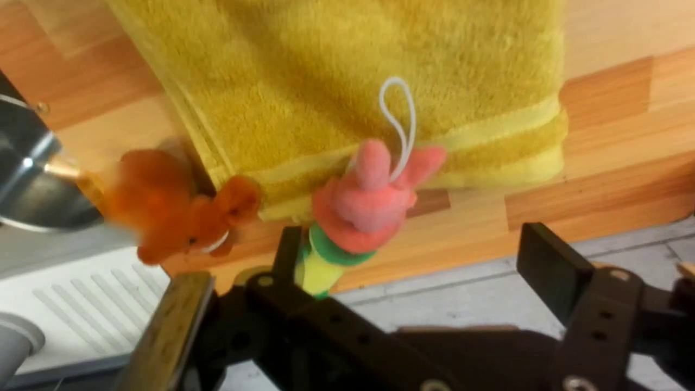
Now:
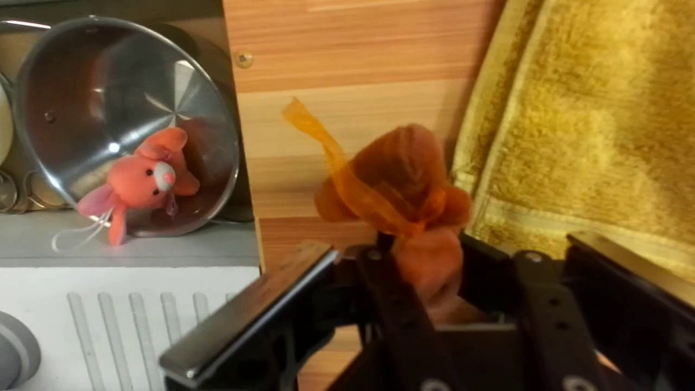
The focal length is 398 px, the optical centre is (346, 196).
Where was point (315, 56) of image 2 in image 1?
[86, 92]
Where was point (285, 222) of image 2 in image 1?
hidden
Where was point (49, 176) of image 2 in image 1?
out of view
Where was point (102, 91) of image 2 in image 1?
out of view
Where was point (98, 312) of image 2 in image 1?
[58, 297]
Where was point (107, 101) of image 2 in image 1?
out of view
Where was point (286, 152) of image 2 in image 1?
[109, 165]
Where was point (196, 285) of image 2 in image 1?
[109, 264]
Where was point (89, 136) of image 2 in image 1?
out of view
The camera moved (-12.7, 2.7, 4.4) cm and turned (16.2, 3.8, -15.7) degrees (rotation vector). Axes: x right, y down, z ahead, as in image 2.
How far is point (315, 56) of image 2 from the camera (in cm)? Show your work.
Match in image 1: (86, 92)
Lens distortion: small
Corrected for the turn = (86, 92) rotated by (-16.2, -3.8, 15.7) degrees = (86, 135)
Disparity in x = 86 - 315 = -229 px
Pixels from centre = 86 - 346 = -260 px
Depth = (focal length * move right - pixels from centre * move ahead) / disparity = (398 * (-12.7) - (-260) * 4.4) / (-229) = (-5054.6 - (-1144)) / (-229) = -3910.6 / (-229) = 17.1 cm
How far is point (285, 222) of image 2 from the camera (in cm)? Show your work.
Match in image 1: hidden, so can't triangulate
Estimated depth ~ 19.4 cm
